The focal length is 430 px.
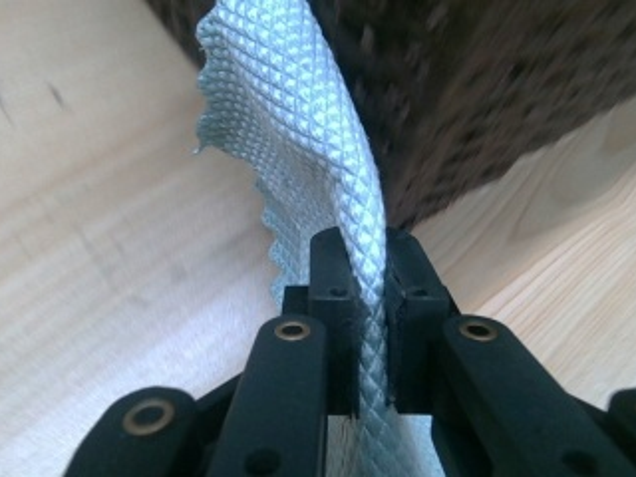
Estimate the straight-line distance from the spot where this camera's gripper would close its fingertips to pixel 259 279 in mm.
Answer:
58

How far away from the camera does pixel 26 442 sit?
0.133 m

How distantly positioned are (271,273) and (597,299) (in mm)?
129

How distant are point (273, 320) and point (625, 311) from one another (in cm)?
16.1

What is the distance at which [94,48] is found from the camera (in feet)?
0.651

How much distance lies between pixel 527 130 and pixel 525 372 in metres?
0.117

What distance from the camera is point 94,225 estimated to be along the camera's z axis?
164mm

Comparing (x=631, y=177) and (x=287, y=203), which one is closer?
(x=287, y=203)

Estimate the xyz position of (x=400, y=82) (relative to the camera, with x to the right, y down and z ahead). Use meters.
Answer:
(0.018, -0.035, 0.096)

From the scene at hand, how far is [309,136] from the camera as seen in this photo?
0.092 m

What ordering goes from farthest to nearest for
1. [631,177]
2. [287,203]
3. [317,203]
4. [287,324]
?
[631,177]
[287,203]
[317,203]
[287,324]

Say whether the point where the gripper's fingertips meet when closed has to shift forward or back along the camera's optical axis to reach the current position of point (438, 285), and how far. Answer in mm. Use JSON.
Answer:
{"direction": "back", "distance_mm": 32}

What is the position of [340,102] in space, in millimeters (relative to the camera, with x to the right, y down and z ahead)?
(5, -29, 92)

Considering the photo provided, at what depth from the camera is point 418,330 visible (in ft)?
0.255

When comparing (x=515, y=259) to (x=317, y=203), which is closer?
(x=317, y=203)

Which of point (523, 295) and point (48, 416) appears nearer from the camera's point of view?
point (48, 416)

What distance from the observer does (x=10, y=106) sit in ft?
0.596

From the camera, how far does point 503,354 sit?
65mm

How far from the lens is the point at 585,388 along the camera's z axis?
6.15 inches

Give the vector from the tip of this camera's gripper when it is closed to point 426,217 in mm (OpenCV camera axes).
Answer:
(35, -16, 61)

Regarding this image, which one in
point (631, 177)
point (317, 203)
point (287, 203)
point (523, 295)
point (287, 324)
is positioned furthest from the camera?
point (631, 177)

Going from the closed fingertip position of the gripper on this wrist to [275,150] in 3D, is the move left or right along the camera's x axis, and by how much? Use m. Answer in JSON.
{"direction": "left", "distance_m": 0.022}

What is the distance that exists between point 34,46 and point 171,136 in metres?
0.082

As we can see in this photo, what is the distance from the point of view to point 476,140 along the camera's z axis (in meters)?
0.128

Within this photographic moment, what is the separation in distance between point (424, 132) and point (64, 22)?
19.4 cm

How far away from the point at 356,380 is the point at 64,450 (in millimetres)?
107

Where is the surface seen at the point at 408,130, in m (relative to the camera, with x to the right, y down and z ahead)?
(0.022, -0.026, 0.104)
